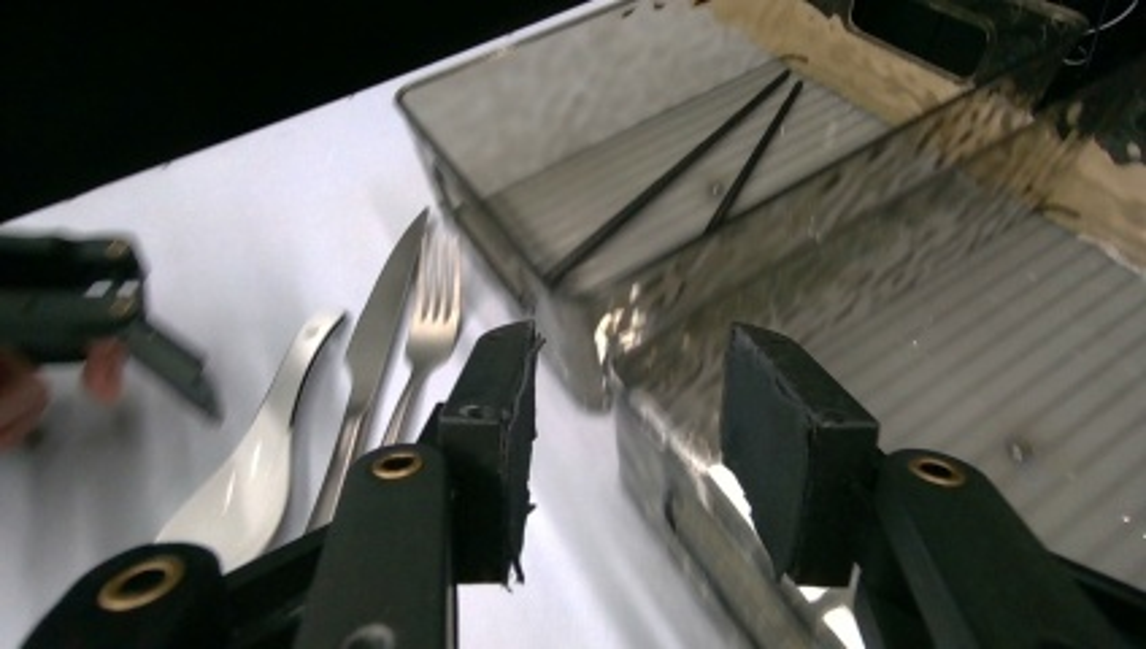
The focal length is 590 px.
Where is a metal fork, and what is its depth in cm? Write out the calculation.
Pixel: (436, 317)
Edge pixels: (409, 338), (452, 347)
Size in the image = √((452 − 409)² + (347 − 338)²) = 44 px
Real size ≈ 2.1 cm
Depth = focal length × real size ÷ size in the image = 590 × 2.1 ÷ 44 = 28.2 cm
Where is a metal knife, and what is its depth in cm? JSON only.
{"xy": [379, 320], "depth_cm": 28.0}
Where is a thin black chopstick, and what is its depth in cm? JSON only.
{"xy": [639, 204], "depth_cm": 31.1}
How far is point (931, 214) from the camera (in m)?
0.22
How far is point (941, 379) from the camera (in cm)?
23.3
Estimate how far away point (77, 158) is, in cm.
39.9
